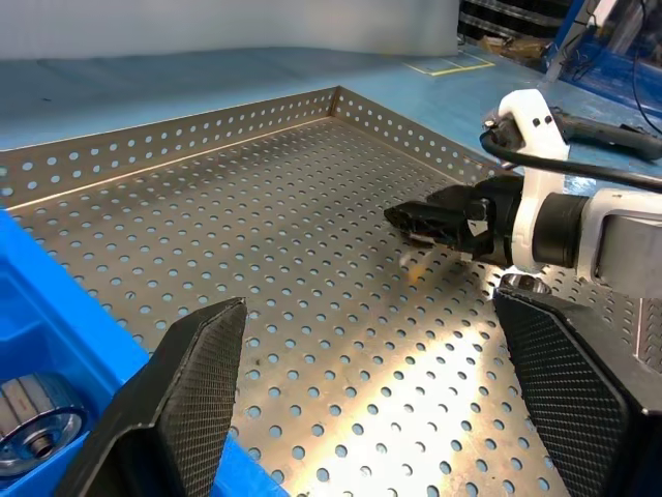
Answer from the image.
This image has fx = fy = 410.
Query: camera to the spot at pixel 93,437 distance pls
Report lengths in centimetres.
Result: 6.1 centimetres
Query: Find the difference in distance from the camera, the spot at pixel 429,461 versus the spot at pixel 547,435. Report lengths in centimetres.
Result: 13.3 centimetres
Query: From the camera's point of view, how much farther is the spot at pixel 478,192 than the spot at pixel 583,480 in centimetres?
Result: 22.3 centimetres
Query: camera to the spot at pixel 545,127 distance pls
Report lengths in centimetres.
Result: 25.8 centimetres
Query: Length of the straight line joining the spot at pixel 636,257 and the spot at pixel 583,480 in centimetres?
Result: 20.9 centimetres
Query: Please report the distance between the lens and the spot at pixel 636,257. Report lengths in centimetres.
Result: 22.8 centimetres
Query: Can you measure the spot at pixel 429,461 to the spot at pixel 547,435 in centimetres?
Result: 15.1 centimetres
Query: Report the point-to-point distance between the spot at pixel 545,127 and the spot at pixel 93,437. Report lengths in centimetres.
Result: 28.4 centimetres
